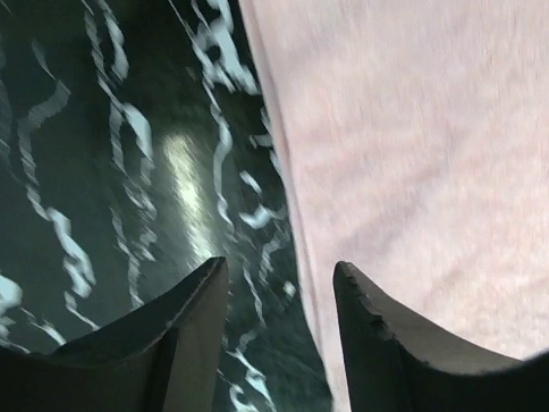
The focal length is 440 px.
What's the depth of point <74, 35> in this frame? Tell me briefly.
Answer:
219 millimeters or so.
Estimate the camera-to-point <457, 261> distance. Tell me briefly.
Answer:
The camera is 246 millimeters from point <457, 261>.
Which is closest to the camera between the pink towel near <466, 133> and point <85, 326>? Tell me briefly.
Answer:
the pink towel near <466, 133>
